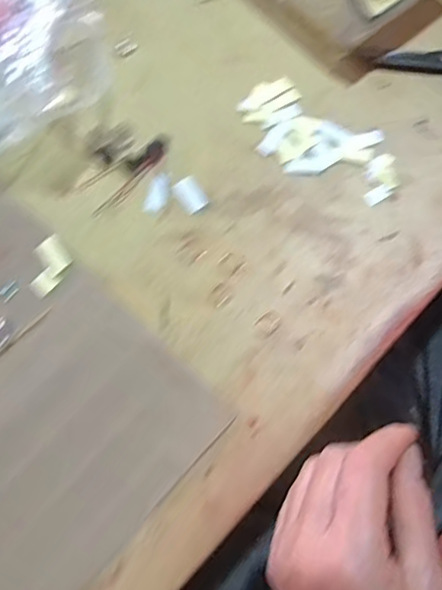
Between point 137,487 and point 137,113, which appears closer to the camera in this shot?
point 137,487

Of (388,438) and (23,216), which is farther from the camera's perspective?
(23,216)

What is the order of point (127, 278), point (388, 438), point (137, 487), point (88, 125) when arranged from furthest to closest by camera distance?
point (88, 125) > point (127, 278) > point (137, 487) > point (388, 438)

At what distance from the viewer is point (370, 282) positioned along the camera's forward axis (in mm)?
358

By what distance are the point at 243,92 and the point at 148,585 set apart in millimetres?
333

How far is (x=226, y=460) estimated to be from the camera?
0.340 metres

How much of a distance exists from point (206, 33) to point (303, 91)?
103 millimetres

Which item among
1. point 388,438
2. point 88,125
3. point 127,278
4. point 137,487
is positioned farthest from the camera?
point 88,125

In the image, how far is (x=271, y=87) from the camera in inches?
16.32

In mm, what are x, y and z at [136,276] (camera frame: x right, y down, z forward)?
(-55, -15, 384)

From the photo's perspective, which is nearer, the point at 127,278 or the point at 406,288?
the point at 406,288

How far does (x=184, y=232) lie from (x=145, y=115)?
0.341 feet

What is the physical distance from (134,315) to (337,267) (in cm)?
13.8

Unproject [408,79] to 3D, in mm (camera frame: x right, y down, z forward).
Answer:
(148, -171, 397)

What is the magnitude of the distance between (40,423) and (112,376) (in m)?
0.048

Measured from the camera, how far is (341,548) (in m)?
0.238

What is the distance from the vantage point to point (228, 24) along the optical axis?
445 mm

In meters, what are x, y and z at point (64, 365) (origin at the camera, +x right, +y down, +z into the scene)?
(-0.095, 0.042, 0.374)

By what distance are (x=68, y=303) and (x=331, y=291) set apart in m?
0.175

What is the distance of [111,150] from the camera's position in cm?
41.8

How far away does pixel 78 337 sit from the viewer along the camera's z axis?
378 millimetres

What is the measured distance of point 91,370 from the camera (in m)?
0.371

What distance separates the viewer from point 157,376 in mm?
363
